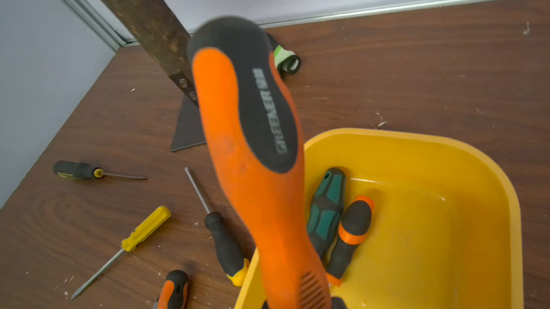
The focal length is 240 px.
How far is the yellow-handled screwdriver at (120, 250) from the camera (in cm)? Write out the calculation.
True size ≈ 17.6 cm
Edge pixels: (71, 297), (167, 208)
Size in pixels = √((167 - 71)² + (297 - 208)²) = 131 px
Distance from the camera = focal length · true size / size in pixels = 240 · 17.6 / 131 = 32.2 cm
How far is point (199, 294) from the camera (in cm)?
26.3
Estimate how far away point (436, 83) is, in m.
0.285
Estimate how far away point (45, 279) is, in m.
0.352
